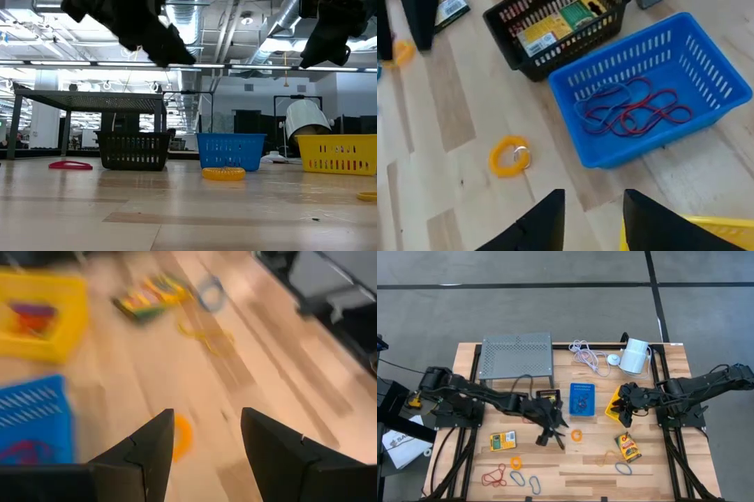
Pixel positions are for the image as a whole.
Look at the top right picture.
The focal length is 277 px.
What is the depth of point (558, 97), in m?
0.269
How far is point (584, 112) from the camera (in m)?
0.317
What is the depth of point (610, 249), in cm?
26.3
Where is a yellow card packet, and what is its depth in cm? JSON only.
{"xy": [561, 17], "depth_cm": 37.1}
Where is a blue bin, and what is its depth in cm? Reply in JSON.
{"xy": [653, 79], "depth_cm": 31.2}
